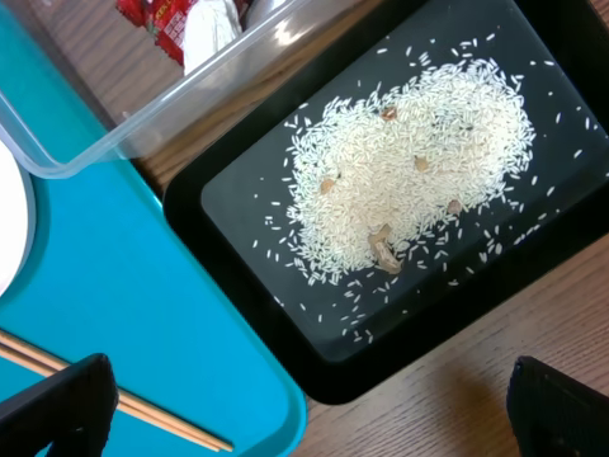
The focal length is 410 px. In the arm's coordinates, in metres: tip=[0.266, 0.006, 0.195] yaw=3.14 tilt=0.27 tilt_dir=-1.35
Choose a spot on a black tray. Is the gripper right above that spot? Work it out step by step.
Black tray: pixel (336, 367)
Spot straight below the gripper: (328, 229)
Gap right in the image: about 0.007 m
Gap up in the image: about -0.105 m
Image right, in the arm's axes = (cos(yaw), sin(yaw)) = (cos(3.14), sin(3.14)) = (-1.000, 0.002)
Image up, in the arm's axes = (-sin(yaw), cos(yaw)) = (-0.002, -1.000)
Move = gap right * image right + gap up * image up = 0.007 * (-1.000, 0.002) + (-0.105) * (-0.002, -1.000) = (-0.007, 0.105) m
Goal = tip + move = (0.266, 0.006) + (-0.007, 0.105) = (0.259, 0.111) m
Length of the move = sqrt((-0.007)^2 + 0.105^2) = 0.105 m
Lined up (within 0.02 m)? 0.105 >= 0.02, so no
